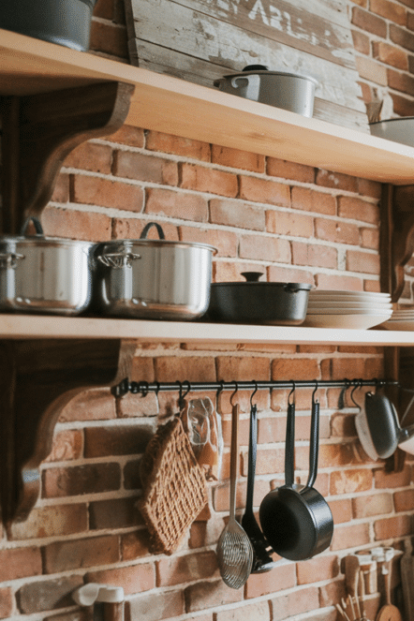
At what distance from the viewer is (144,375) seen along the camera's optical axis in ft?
6.85

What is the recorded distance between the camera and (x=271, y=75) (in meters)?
2.01

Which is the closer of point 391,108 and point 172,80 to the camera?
point 172,80

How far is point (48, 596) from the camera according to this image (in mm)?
1873

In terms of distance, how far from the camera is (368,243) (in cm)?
276

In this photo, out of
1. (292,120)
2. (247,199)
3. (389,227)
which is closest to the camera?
(292,120)

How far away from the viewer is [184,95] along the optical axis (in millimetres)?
1766

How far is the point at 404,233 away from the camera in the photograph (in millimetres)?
2800

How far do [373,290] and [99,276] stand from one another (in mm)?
1309

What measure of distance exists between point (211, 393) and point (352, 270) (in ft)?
2.17

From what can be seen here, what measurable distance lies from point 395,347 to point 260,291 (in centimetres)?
101

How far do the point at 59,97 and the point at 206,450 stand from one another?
2.77 ft

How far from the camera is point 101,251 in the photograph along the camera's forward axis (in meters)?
1.62

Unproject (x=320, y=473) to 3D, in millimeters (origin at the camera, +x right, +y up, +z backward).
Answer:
(299, -429, -2555)

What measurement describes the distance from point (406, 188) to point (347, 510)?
0.93m

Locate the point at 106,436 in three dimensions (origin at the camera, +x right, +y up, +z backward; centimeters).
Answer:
(-21, -26, -201)

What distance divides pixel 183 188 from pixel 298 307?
0.43m

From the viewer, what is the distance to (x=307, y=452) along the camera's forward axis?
2.51m

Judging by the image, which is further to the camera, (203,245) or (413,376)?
(413,376)

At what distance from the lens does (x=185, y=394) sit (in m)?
2.15

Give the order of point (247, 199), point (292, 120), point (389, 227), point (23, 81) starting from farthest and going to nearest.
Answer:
point (389, 227) → point (247, 199) → point (292, 120) → point (23, 81)

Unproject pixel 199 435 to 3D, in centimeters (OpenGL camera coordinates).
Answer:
(-2, -28, -219)
